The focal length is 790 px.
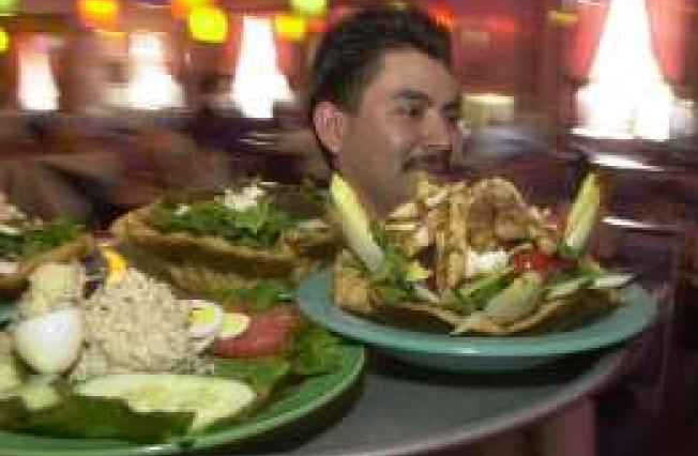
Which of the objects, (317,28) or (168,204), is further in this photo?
(317,28)

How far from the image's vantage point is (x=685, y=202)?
586 centimetres

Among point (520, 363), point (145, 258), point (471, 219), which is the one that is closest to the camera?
point (520, 363)

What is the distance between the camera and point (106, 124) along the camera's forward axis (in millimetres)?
16102

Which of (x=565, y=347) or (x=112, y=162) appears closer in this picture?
(x=565, y=347)

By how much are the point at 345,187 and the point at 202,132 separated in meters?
12.8

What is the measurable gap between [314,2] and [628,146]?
549 cm

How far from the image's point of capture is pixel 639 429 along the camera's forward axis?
13.9 feet

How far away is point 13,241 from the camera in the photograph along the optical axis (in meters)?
1.43

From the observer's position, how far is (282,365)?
0.97 metres

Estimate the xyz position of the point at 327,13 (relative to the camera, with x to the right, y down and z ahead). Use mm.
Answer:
(-399, -4034, 15281)

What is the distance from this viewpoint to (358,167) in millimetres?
1678

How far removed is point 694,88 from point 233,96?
1066 cm

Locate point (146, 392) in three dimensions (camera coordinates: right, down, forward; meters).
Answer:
(-0.23, 0.19, 0.92)

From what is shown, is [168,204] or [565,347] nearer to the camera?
[565,347]

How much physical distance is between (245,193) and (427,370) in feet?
2.35

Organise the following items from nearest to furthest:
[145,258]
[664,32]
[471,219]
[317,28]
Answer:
[471,219] < [145,258] < [664,32] < [317,28]

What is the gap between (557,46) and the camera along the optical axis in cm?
1301

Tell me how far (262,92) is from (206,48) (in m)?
2.24

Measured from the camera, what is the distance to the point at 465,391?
100 cm

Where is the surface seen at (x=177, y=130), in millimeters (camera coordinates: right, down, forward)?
(-3115, -1763, 14712)

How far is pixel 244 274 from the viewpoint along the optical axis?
4.60ft

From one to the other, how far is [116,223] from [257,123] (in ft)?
41.4
